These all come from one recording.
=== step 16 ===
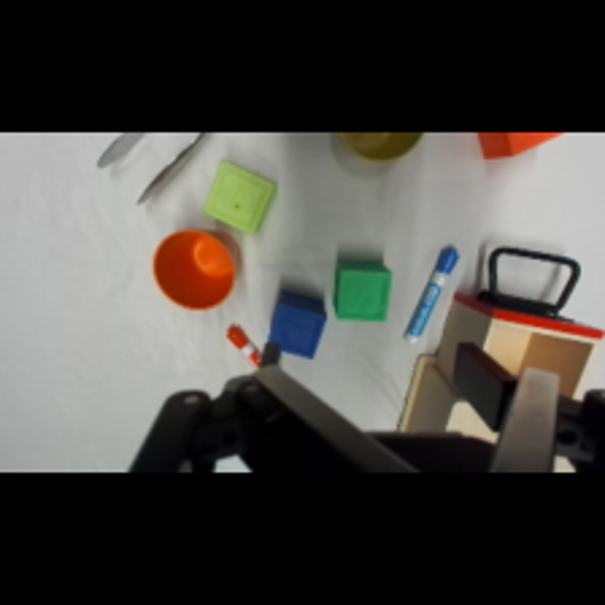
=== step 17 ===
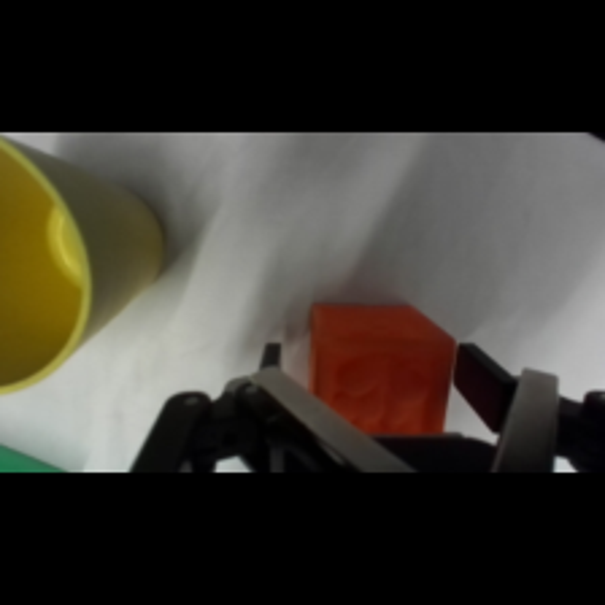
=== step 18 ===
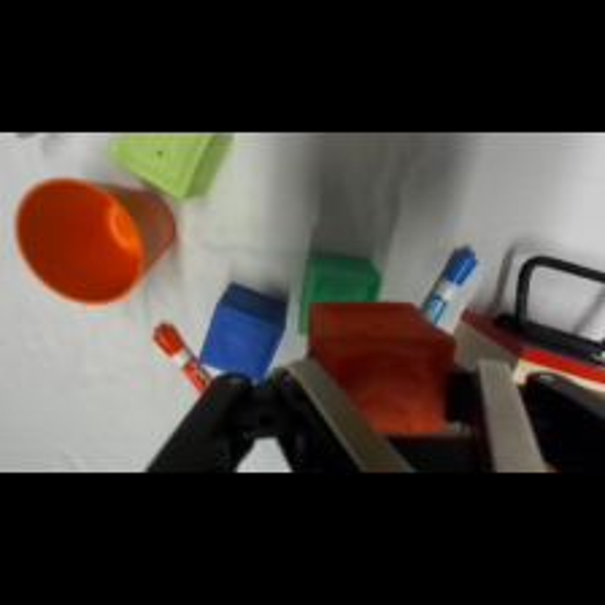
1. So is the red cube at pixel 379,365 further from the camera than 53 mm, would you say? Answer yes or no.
yes
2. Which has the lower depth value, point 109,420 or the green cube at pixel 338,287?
green cube at pixel 338,287
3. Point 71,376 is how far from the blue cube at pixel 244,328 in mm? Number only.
215
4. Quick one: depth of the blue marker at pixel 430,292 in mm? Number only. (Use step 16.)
391
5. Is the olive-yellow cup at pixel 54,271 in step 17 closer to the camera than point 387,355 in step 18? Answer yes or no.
no
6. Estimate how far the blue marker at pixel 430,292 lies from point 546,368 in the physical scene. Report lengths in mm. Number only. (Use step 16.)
165
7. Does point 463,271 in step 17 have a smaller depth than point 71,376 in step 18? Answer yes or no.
yes
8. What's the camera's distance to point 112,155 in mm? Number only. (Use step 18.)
214
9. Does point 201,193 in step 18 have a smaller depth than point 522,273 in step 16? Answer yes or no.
yes
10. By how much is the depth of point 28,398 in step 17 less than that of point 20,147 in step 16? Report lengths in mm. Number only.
169
